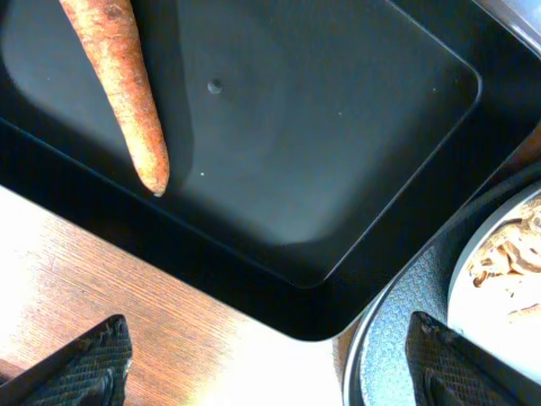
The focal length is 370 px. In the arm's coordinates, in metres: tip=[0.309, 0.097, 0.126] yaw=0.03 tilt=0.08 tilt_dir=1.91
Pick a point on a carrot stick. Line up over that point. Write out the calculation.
Carrot stick: at (118, 91)
Spot straight below the gripper: (276, 178)
Gap right in the image ≈ -0.076 m
Gap up in the image ≈ 0.051 m
Image right, in the arm's axes = (cos(yaw), sin(yaw)) = (cos(0.03), sin(0.03)) = (1.000, 0.030)
Image up, in the arm's axes = (-sin(yaw), cos(yaw)) = (-0.030, 1.000)
Move = gap right × image right + gap up × image up = -0.076 × (1.000, 0.030) + 0.051 × (-0.030, 1.000) = (-0.078, 0.049) m
New position = tip + move = (0.309, 0.097) + (-0.078, 0.049) = (0.231, 0.146) m
Length of the move = √((-0.078)² + 0.049²) = 0.092 m
Lined up before moving (within 0.02 m)? 0.092 ≥ 0.02, so no
